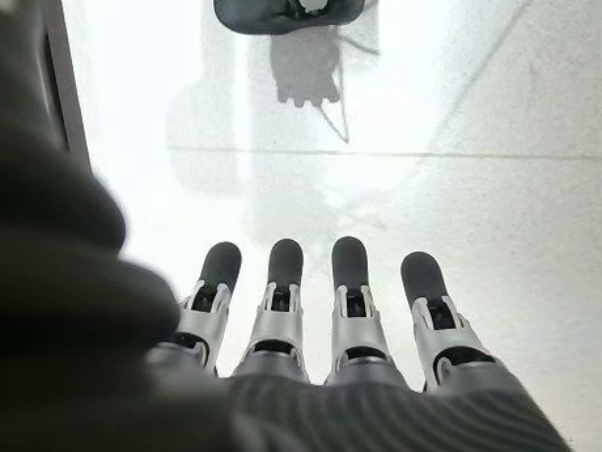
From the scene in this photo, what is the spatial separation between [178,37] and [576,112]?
510 millimetres

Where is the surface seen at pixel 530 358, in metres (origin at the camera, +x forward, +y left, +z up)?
(0.601, -0.353, -0.204)

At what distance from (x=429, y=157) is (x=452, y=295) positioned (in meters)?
0.209

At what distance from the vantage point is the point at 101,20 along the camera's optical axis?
0.526 meters

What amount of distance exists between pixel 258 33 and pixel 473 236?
393 mm

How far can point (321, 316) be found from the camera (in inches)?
24.56

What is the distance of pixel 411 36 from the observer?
50.3 cm

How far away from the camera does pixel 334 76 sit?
0.524 meters

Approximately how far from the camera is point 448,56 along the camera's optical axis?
505 mm

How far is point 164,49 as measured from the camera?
0.533 m

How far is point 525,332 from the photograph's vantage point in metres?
0.590

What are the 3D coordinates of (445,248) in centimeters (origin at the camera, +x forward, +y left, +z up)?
(57.1, -20.8, -3.3)

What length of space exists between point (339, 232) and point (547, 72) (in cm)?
31.9

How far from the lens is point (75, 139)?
22.16 inches
